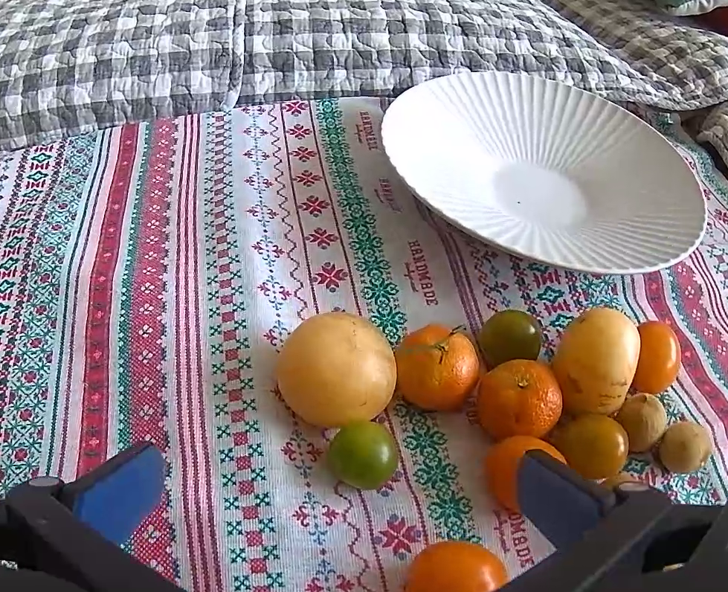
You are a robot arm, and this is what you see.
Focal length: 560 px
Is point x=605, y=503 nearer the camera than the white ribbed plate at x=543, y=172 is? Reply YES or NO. YES.
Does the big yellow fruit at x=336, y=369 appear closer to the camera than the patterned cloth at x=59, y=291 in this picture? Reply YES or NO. YES.
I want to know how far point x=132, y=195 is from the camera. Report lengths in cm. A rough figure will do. Around 33 cm.
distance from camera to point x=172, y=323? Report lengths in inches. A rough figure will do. Roughly 10 in.
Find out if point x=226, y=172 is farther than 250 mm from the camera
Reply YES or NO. YES.
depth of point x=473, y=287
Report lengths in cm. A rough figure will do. 29 cm from the camera.
